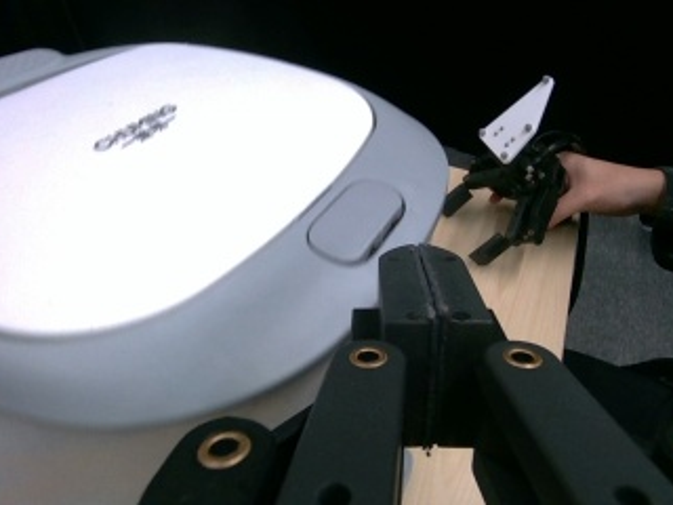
<question>From the camera's point of view, is the spot at pixel x=587, y=190 more than 550 millimeters away? Return a boolean.</question>
<answer>False</answer>
<question>Which sits closer to the camera, the spot at pixel x=638, y=390 or the spot at pixel x=602, y=352, in this frame? Reply in plain English.</question>
<answer>Going with the spot at pixel x=638, y=390.</answer>
<question>What's the depth of the spot at pixel x=423, y=348 in this frame? Reply in plain English.</question>
<answer>The camera is 79 millimeters from the spot at pixel x=423, y=348.</answer>
<question>Need depth of the spot at pixel x=596, y=188 from the camera. Reply in plain English.</question>
<answer>Approximately 440 millimeters.</answer>
